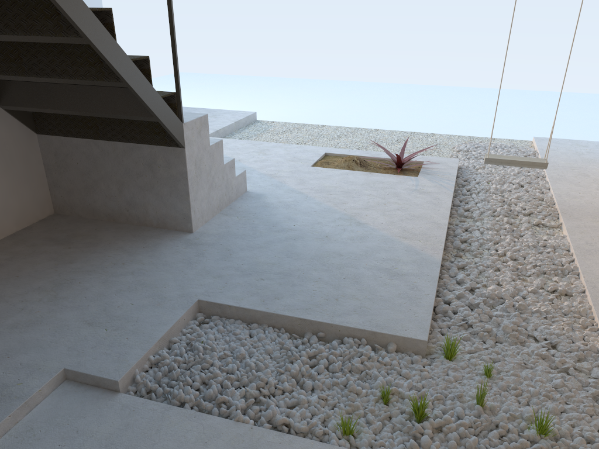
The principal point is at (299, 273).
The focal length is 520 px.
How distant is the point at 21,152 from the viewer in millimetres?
3453

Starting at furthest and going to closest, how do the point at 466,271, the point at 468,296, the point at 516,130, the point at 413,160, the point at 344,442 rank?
the point at 516,130 > the point at 413,160 > the point at 466,271 > the point at 468,296 > the point at 344,442

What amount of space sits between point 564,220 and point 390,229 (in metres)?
1.44

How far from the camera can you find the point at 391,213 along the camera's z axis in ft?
12.7

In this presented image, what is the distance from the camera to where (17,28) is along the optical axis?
238 centimetres

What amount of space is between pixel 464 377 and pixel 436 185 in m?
2.56

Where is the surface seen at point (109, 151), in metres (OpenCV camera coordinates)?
(-1.27, -0.81, 3.43)

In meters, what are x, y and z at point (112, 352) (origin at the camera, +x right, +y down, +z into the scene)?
(-0.84, 0.35, 2.32)

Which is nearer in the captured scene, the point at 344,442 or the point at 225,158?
the point at 344,442

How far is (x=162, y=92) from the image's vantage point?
307 centimetres

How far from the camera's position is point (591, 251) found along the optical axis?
136 inches

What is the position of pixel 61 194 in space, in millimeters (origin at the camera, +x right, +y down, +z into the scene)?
(-1714, -565, 3723)

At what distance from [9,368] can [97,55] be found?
155 cm

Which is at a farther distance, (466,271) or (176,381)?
(466,271)

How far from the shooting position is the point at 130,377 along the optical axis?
7.30ft

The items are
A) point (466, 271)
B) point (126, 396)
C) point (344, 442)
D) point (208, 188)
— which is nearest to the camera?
point (344, 442)

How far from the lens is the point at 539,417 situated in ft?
6.88

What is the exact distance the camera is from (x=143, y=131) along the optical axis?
10.7 ft

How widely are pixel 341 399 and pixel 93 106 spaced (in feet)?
7.25

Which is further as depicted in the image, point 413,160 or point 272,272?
point 413,160

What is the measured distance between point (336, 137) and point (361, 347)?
4.55m

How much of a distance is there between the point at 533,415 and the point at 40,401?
199 cm

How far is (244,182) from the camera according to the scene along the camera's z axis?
4.23 m
